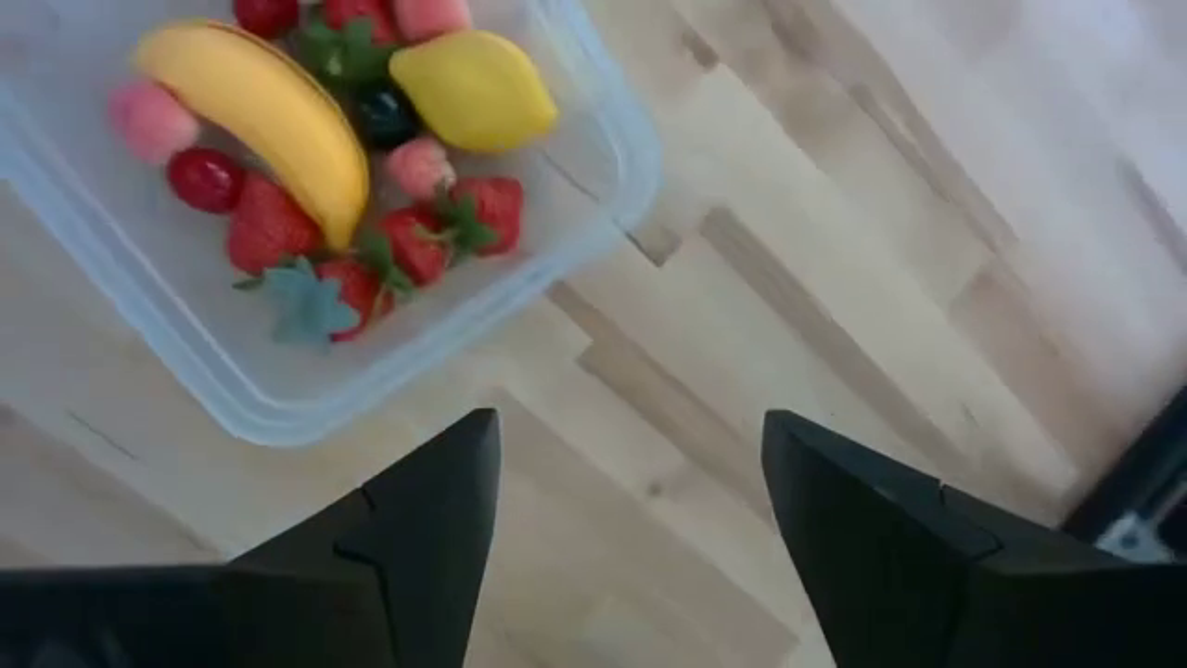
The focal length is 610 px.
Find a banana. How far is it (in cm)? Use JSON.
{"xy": [262, 108], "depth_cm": 20.9}
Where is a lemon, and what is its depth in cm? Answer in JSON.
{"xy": [473, 84], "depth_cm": 21.8}
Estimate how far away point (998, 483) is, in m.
0.334
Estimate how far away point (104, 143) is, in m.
0.232
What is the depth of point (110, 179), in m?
0.234
